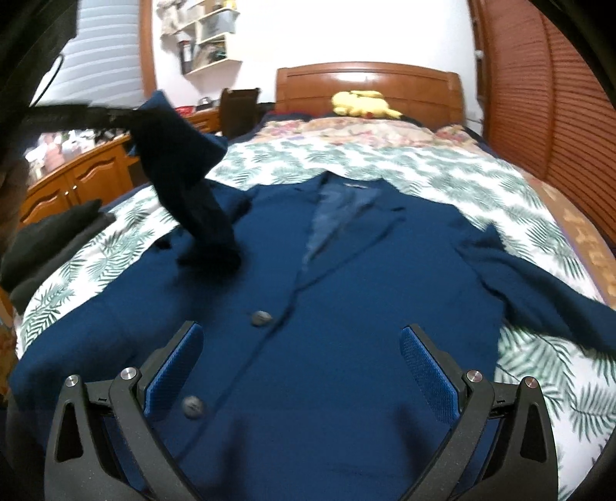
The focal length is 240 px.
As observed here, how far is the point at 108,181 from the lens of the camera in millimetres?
904

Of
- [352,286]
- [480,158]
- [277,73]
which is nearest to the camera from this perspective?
[352,286]

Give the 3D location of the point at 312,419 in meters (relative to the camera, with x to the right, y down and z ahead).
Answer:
(0.007, 0.105, 0.124)

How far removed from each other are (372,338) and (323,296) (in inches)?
2.73

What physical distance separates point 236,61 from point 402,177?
195.2 cm

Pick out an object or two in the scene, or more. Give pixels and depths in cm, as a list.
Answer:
- blazer (347, 293): 23.0 cm

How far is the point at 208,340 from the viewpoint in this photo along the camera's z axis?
0.619ft

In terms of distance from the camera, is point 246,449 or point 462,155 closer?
point 246,449

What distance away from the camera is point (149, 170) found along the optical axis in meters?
0.162

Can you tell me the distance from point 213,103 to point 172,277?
2.257m

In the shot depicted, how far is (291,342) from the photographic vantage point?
0.182 m

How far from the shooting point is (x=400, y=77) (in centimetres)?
124.9

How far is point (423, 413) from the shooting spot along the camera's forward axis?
117mm

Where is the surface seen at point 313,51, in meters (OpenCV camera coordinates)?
(0.102, -1.623, 1.369)

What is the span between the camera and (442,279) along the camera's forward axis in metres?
0.216

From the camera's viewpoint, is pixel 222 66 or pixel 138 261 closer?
pixel 138 261

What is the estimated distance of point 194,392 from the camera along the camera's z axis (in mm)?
143

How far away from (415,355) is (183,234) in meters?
0.333
